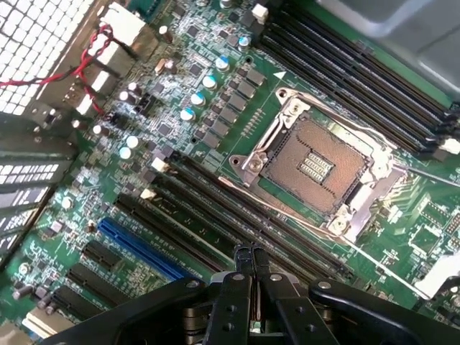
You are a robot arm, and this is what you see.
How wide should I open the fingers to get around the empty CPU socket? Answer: 0.058 meters wide.
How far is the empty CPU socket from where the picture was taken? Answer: Maybe 0.194 meters.
